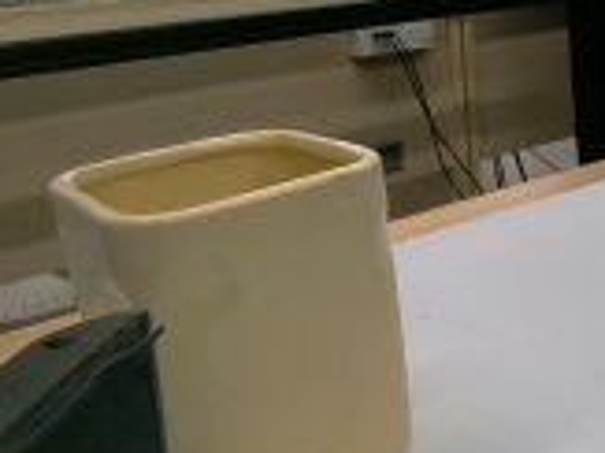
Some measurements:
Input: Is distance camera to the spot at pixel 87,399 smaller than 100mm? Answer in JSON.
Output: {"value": true}
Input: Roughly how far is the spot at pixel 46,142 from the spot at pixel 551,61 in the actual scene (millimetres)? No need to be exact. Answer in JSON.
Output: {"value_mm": 1136}
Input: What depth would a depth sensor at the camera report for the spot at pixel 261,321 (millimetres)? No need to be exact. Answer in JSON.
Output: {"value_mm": 226}
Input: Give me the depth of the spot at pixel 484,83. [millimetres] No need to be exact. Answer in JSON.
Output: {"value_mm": 1827}
